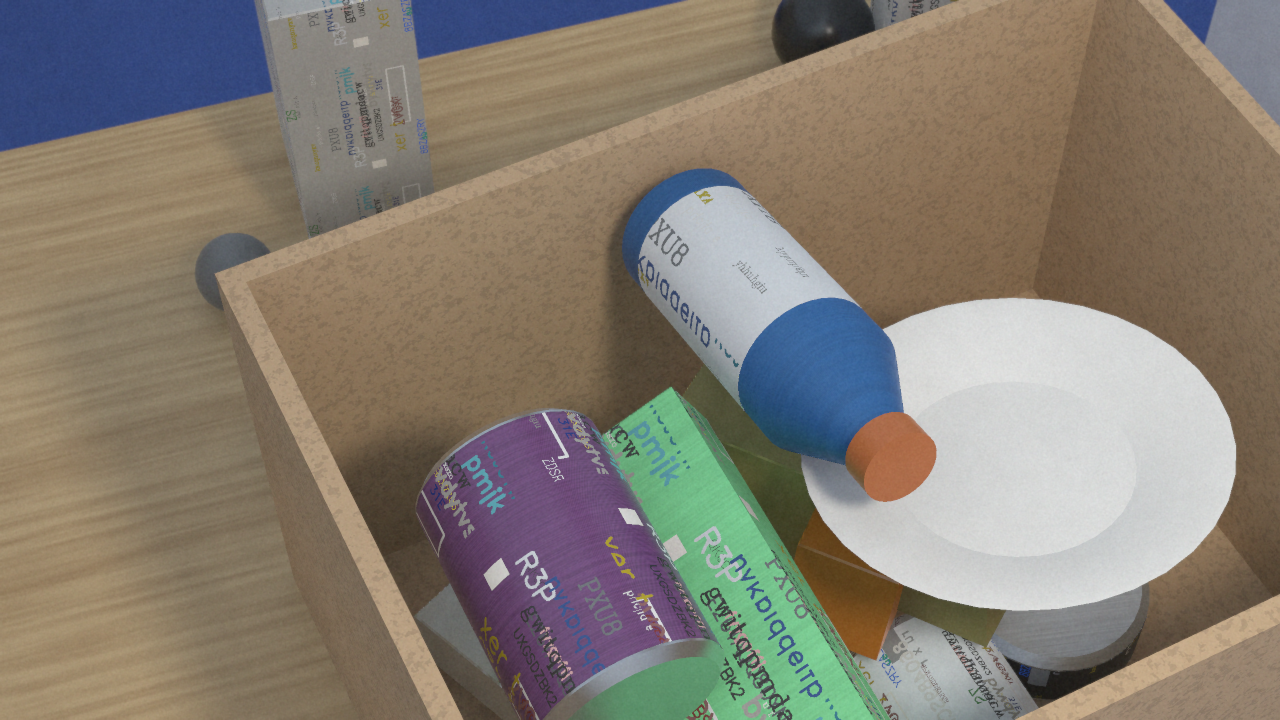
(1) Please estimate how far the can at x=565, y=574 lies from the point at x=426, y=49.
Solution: 1.642 m.
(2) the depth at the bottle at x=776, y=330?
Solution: 0.783 m.
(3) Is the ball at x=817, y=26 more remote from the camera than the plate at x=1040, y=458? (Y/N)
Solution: Y.
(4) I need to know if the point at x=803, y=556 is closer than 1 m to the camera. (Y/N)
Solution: Y.
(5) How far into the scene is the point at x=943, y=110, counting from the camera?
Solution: 0.924 m.
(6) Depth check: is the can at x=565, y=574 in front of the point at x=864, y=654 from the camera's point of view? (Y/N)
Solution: Y.
